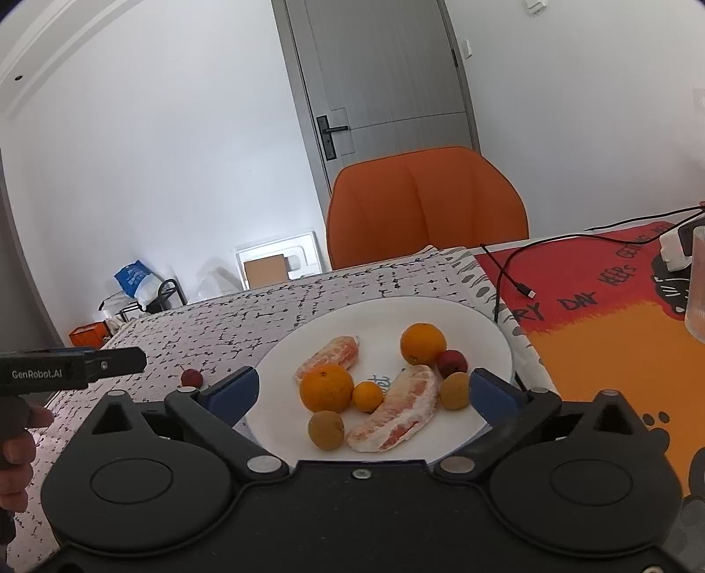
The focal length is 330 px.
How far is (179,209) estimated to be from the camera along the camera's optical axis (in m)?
1.662

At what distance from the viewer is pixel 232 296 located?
0.547 meters

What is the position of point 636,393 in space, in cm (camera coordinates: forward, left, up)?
(18.3, -21.6, -8.1)

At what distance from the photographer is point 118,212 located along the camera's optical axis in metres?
1.637

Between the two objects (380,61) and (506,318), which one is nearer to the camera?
(506,318)

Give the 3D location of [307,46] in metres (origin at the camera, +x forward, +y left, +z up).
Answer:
(1.318, 0.277, 1.238)

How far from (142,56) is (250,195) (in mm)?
1205

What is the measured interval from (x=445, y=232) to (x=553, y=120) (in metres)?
0.579

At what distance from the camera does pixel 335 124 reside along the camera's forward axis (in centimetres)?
149.9

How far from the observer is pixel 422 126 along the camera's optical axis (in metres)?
1.506

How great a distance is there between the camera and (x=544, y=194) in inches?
40.86

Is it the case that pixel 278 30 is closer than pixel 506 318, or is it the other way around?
pixel 506 318

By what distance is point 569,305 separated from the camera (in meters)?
0.312

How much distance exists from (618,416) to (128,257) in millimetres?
2355

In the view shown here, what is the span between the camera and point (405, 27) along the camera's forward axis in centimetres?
127.8

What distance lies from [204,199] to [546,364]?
183.6cm

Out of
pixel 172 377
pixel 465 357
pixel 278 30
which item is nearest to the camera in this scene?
pixel 465 357

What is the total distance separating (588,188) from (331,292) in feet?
2.704

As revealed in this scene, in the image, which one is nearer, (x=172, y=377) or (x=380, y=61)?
(x=172, y=377)

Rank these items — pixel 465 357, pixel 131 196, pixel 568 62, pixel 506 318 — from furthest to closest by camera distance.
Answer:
pixel 131 196
pixel 568 62
pixel 506 318
pixel 465 357

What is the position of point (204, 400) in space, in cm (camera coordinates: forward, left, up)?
(8.8, 4.8, -3.3)

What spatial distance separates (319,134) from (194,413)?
1.670 meters

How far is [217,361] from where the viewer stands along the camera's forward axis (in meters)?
0.355
